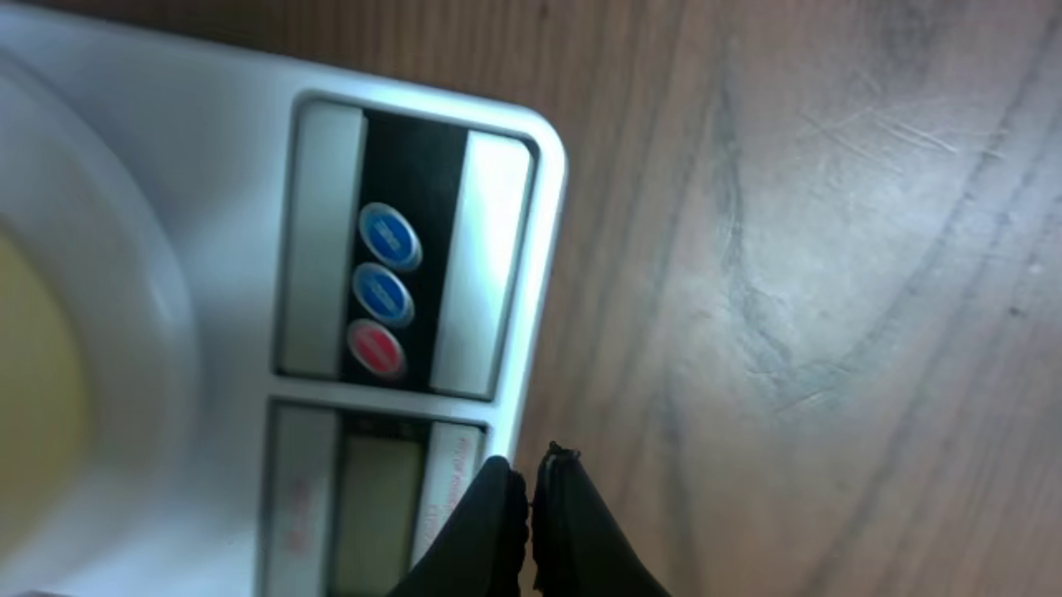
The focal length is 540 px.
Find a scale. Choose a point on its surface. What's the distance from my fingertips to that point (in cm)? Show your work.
Where the fingertips would meet: pixel (529, 489), depth ≈ 9.5 cm
Scale: pixel (286, 232), depth ≈ 12.4 cm
Forward = object depth − fingertip depth = 12.4 − 9.5 = 2.9 cm
Right of the fingertips ≈ -5.7 cm
Down from the fingertips ≈ -4.9 cm
Distance = √(forward² + right² + down²) = √(2.9² + (-5.7)² + (-4.9)²) = 8.1 cm
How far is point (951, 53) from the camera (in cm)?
13.4
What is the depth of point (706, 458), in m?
0.160
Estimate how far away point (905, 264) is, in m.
0.146
